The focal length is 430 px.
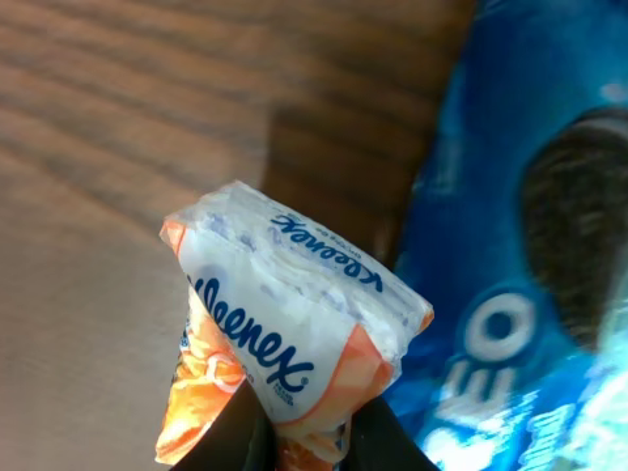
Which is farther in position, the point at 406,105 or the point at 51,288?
the point at 51,288

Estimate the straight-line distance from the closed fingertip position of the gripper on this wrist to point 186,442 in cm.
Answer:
2.6

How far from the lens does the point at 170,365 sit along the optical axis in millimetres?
140

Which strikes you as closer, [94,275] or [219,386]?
[219,386]

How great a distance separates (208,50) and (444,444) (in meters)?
0.117

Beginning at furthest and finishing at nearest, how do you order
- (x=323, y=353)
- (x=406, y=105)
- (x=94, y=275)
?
(x=94, y=275), (x=406, y=105), (x=323, y=353)

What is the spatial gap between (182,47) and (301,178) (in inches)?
1.93

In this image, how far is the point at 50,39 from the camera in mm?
119

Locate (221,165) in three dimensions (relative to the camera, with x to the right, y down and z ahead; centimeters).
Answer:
(-2.7, -2.0, 12.3)

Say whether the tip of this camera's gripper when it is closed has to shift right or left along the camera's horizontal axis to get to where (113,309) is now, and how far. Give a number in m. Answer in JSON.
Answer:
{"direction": "left", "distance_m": 0.062}

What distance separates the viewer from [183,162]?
0.123 metres

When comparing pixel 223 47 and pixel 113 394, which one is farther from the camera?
pixel 113 394

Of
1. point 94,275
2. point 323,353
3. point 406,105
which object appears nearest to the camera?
point 323,353

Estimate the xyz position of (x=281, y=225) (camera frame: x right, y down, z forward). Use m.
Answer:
(-0.007, -0.002, 0.088)

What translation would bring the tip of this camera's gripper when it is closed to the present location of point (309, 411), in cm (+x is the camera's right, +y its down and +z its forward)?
(0.3, -0.4, -2.2)

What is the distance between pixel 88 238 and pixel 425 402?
110mm

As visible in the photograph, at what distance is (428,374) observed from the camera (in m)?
0.099

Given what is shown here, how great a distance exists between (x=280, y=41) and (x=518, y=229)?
7.6cm

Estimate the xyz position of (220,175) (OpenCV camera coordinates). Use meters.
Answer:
(-0.027, -0.017, 0.123)

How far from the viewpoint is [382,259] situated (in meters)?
0.124

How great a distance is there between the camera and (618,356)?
92 millimetres

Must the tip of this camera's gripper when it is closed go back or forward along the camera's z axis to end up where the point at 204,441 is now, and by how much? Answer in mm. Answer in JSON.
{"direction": "back", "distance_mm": 34}

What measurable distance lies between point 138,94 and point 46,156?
0.036 metres

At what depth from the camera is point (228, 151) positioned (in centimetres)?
12.1

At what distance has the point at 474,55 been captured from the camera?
96mm

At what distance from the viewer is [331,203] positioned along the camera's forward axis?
122mm

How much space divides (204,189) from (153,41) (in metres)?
0.043
